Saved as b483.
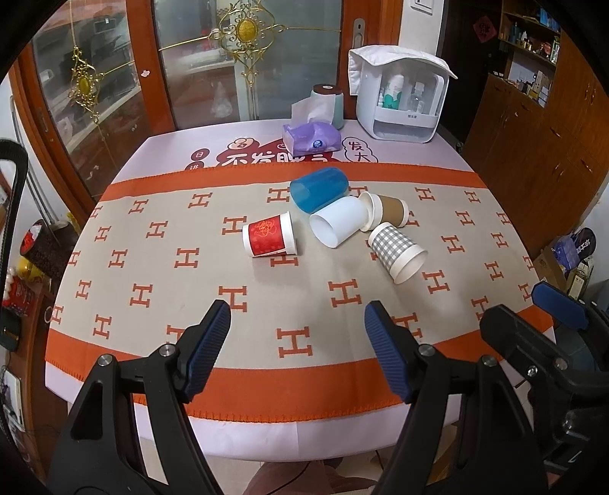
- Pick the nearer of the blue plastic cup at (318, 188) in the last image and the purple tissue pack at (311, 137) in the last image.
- The blue plastic cup.
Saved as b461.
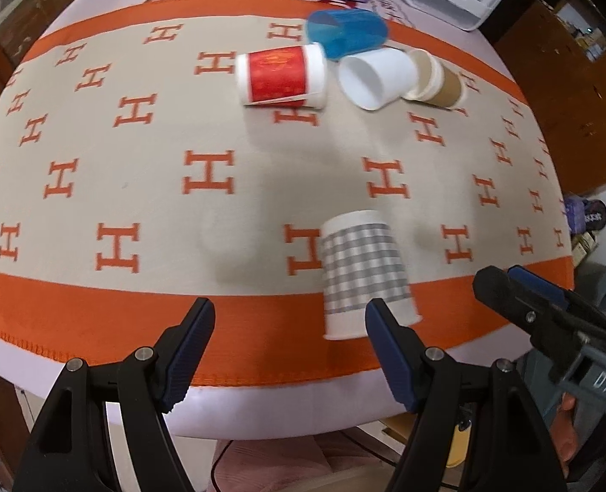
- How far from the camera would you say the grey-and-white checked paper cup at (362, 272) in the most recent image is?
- About 17.6 cm.
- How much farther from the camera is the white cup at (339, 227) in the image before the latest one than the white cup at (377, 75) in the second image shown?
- 16.2 cm.
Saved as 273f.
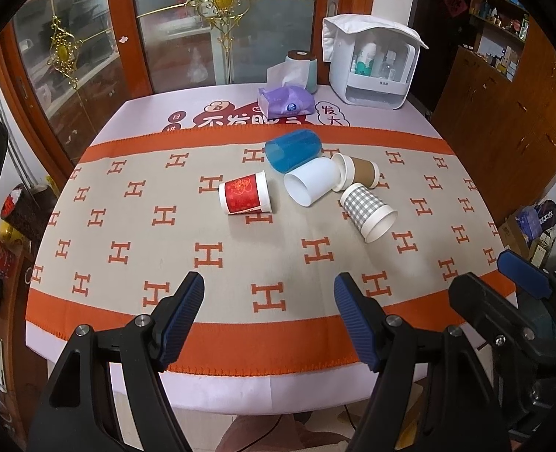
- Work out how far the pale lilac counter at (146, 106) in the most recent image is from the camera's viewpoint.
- About 62.7 cm.
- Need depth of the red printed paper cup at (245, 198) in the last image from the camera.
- About 35.9 cm.
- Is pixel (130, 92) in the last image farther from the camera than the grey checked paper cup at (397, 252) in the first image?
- Yes.
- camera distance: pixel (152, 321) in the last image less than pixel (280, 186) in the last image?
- Yes.
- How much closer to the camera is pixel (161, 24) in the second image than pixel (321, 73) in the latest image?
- 45.8 cm.
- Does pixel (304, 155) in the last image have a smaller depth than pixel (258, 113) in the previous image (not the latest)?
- No.
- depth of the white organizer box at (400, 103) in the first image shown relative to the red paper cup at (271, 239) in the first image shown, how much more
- About 23.0 cm.
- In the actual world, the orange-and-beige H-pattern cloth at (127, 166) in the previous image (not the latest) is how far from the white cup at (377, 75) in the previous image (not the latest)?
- About 27.3 cm.
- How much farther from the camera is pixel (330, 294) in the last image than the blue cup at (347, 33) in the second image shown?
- 10.2 cm.
